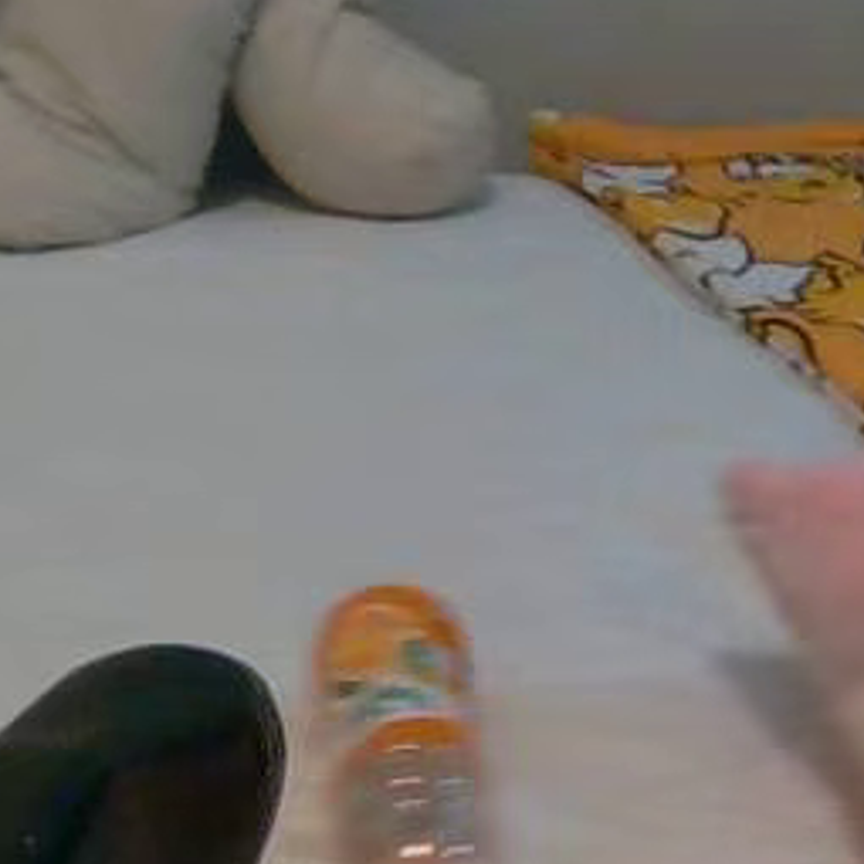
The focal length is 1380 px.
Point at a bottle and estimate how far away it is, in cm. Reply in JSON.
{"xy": [394, 791], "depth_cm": 42.4}
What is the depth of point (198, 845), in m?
0.09
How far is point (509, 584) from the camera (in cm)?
58.5
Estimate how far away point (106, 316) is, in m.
0.84
